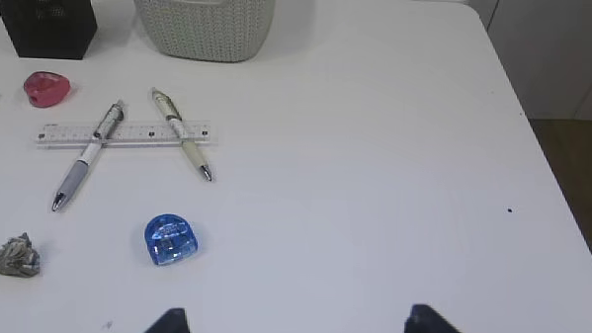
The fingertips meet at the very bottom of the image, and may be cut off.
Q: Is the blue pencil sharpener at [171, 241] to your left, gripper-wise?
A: yes
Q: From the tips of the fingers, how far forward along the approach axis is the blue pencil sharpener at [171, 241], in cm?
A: 24.2 cm
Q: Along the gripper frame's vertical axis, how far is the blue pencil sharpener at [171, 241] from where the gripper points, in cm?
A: down by 10.1 cm
